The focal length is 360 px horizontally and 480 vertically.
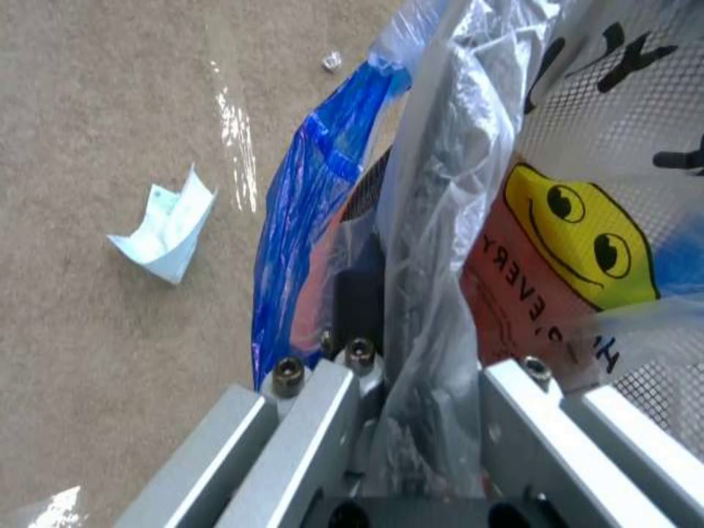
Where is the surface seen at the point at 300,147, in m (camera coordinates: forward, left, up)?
(0.137, 0.020, 0.033)

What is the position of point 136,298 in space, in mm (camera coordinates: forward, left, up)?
(396, 240, -30)

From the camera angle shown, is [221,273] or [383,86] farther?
[221,273]

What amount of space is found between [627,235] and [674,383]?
2.27 inches

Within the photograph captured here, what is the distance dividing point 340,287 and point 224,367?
0.34 meters

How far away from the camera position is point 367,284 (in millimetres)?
116

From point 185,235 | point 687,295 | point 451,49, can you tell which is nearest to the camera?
point 451,49

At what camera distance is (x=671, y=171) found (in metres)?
0.15

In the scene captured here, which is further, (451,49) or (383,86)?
(383,86)

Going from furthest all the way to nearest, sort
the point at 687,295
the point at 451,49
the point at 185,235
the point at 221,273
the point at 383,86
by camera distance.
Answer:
the point at 221,273 > the point at 185,235 > the point at 687,295 > the point at 383,86 > the point at 451,49

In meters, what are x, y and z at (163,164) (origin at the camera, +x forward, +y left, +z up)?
(0.454, 0.240, 0.094)

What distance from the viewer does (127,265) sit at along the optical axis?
0.40 m

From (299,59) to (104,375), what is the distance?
1.487ft

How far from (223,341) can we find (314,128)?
1.103 ft

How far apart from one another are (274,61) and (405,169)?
55.3 cm

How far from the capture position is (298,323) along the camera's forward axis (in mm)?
140

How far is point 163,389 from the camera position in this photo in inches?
14.97

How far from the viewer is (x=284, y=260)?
0.14 m

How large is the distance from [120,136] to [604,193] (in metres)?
0.50

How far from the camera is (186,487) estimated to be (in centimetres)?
6.3

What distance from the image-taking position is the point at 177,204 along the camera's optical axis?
411 millimetres

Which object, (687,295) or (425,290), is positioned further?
(687,295)

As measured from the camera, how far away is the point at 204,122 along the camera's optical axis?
1.630ft
